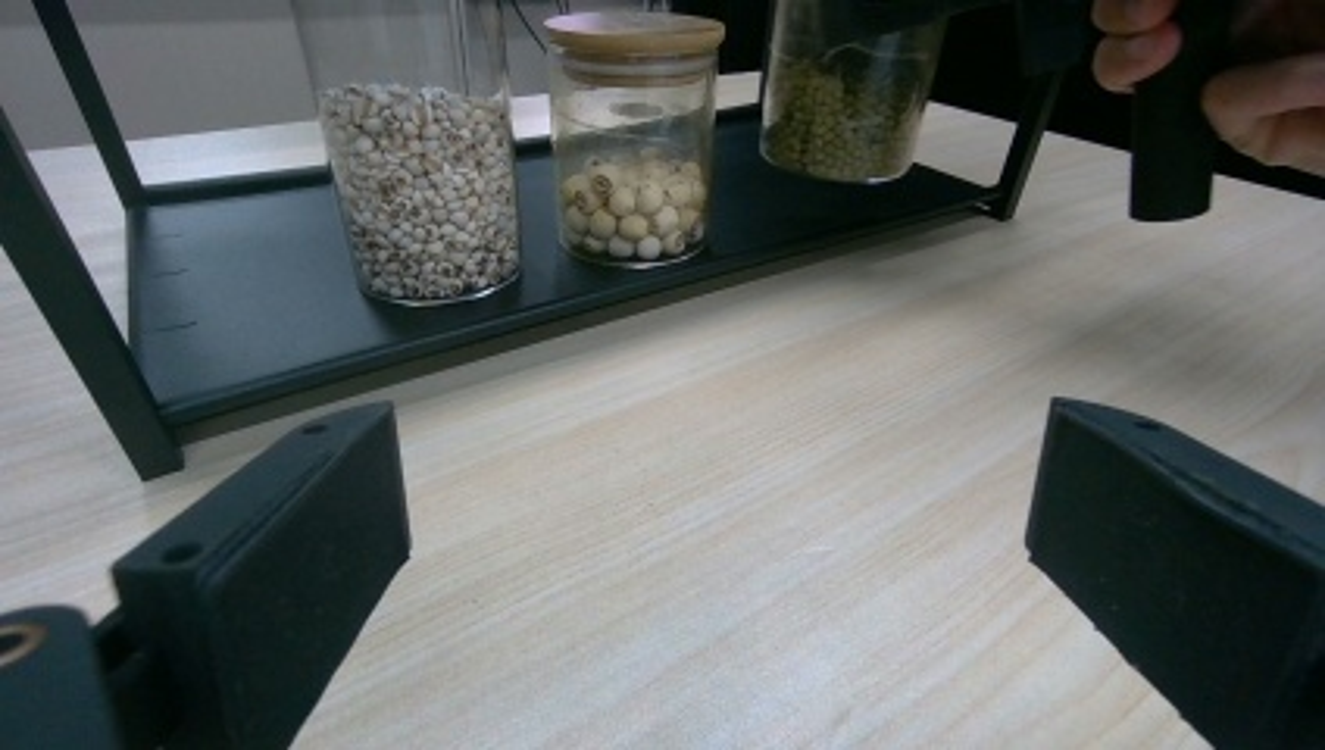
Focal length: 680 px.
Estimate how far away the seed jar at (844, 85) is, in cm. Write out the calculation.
True size ≈ 6.5 cm
Edges: (767, 76), (926, 96)
Apparent size = √((926 - 767)² + (96 - 76)²) = 160 px
Distance from the camera = focal length · true size / apparent size = 680 · 6.5 / 160 = 27.6 cm
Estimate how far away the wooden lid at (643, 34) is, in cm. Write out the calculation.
True size ≈ 6.4 cm
Edges: (551, 34), (723, 34)
Apparent size = 723 - 551 = 172 px
Distance from the camera = focal length · true size / apparent size = 680 · 6.4 / 172 = 25.3 cm
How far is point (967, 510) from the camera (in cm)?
18.4
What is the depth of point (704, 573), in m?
0.163
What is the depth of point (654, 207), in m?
0.274
